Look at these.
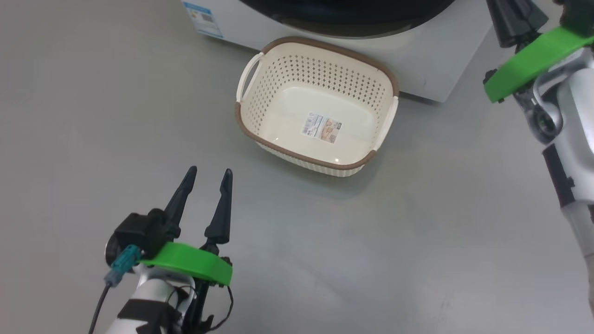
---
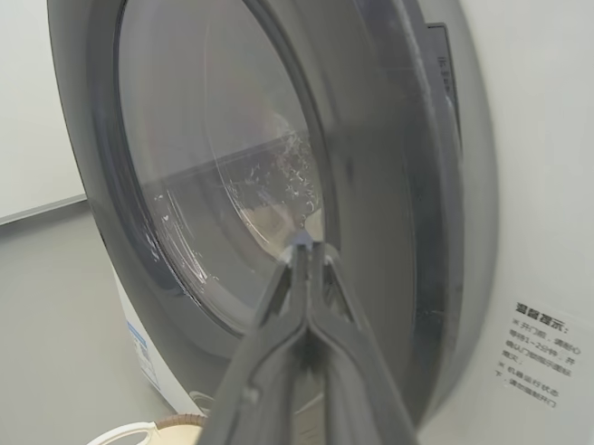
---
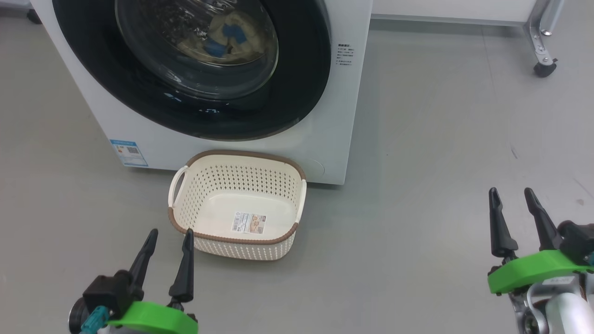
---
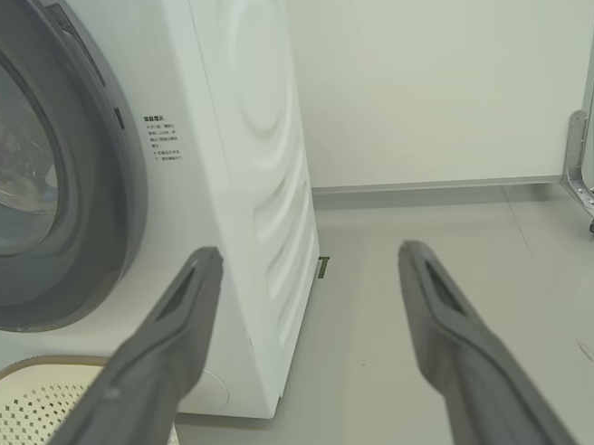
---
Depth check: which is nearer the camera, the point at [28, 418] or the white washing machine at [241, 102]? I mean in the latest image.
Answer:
white washing machine at [241, 102]
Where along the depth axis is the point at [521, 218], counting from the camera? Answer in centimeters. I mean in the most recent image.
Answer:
103.2
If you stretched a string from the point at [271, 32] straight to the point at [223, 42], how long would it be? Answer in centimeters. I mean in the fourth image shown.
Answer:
17.5
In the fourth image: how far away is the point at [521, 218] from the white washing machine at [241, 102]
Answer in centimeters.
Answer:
79.2
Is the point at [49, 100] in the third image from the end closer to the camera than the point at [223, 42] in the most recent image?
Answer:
Nope.
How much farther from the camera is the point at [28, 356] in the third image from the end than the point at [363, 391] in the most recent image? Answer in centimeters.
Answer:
13.5
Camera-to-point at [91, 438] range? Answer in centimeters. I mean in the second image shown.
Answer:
67.0
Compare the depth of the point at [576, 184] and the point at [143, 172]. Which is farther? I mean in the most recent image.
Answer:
point at [576, 184]
